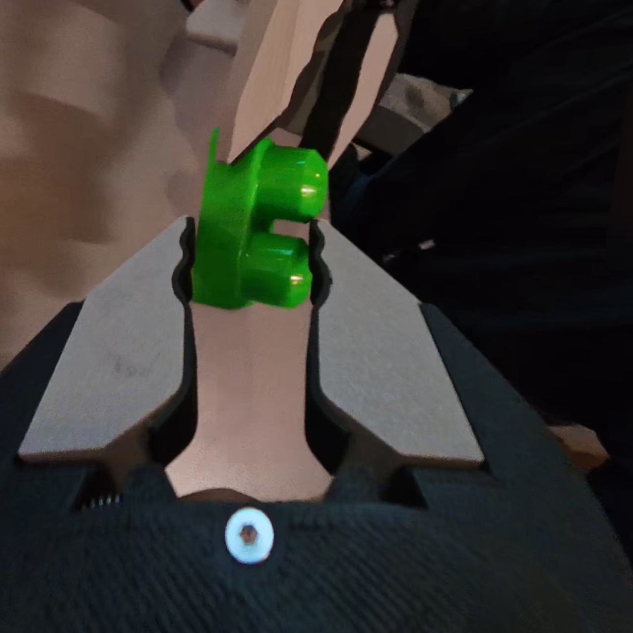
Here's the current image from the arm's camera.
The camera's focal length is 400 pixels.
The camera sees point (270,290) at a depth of 0.13 m.
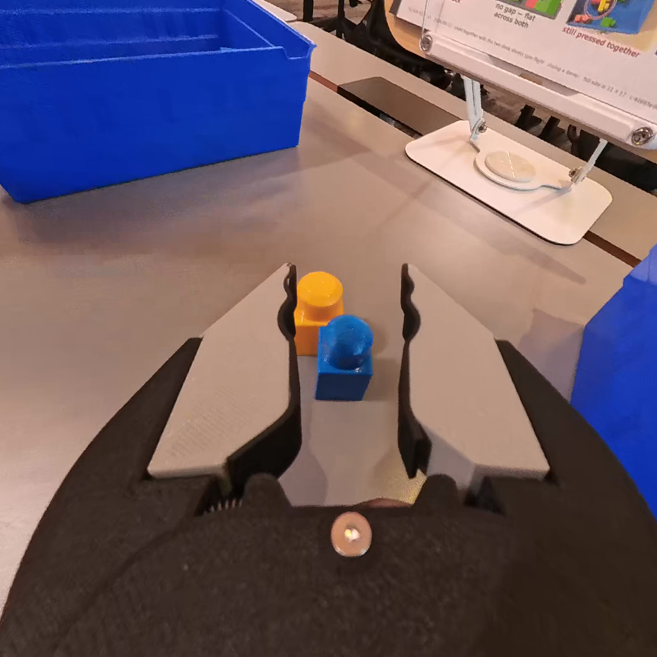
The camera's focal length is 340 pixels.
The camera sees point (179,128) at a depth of 0.30 m.
